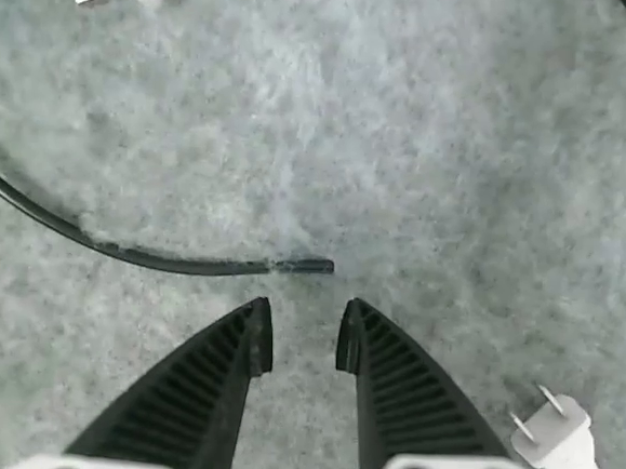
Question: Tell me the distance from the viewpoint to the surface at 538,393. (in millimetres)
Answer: 172 millimetres

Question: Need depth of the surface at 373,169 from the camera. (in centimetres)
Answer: 15.0 centimetres

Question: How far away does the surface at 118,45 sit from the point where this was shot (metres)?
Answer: 0.132 metres

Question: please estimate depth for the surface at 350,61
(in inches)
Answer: 5.4 inches

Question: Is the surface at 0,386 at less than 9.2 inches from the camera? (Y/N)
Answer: Y

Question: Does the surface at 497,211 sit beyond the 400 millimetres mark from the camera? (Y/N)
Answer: N

